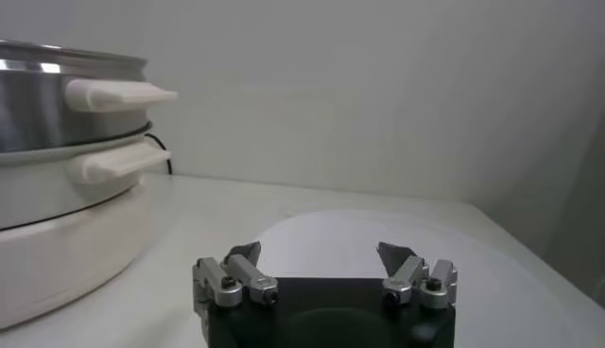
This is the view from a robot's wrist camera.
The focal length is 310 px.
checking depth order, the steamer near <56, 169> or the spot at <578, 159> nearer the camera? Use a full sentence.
Looking at the steamer near <56, 169> and the spot at <578, 159>, the camera sits closer to the steamer near <56, 169>.
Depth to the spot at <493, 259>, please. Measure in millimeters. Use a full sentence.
The depth of the spot at <493, 259> is 387 mm.
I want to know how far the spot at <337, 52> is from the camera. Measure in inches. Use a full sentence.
The estimated depth of the spot at <337, 52> from the camera is 22.3 in.
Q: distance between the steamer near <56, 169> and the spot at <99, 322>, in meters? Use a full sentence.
The distance from the steamer near <56, 169> to the spot at <99, 322> is 0.137 m.
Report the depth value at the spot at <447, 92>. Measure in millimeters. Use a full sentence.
The spot at <447, 92> lies at roughly 574 mm from the camera.
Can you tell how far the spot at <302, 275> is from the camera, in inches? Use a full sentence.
From the lens, the spot at <302, 275> is about 13.8 in away.
